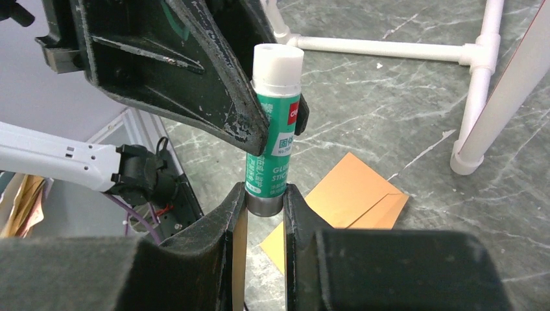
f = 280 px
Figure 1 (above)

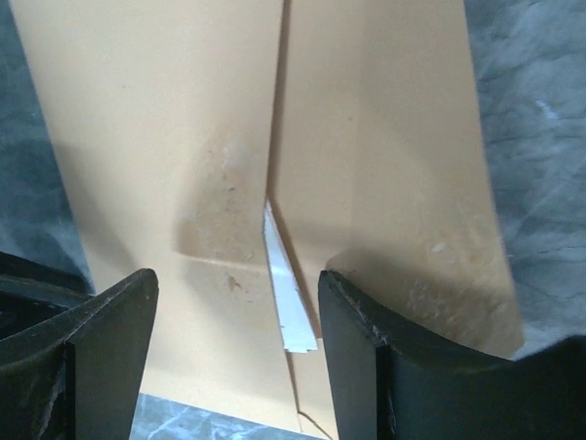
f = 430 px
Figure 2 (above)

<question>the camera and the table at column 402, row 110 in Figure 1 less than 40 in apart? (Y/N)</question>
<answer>Y.</answer>
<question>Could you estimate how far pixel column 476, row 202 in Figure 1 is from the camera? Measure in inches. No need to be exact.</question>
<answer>Depth: 16 in.</answer>
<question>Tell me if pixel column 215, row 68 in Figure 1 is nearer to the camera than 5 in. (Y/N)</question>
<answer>Y.</answer>
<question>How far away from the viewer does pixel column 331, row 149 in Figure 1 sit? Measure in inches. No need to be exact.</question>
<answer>20 in from the camera.</answer>
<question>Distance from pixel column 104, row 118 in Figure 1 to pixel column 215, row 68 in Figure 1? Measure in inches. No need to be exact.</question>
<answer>About 29 in.</answer>
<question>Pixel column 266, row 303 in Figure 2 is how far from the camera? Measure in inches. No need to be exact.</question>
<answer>About 6 in from the camera.</answer>
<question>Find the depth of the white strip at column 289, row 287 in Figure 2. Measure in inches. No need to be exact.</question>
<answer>Roughly 6 in.</answer>
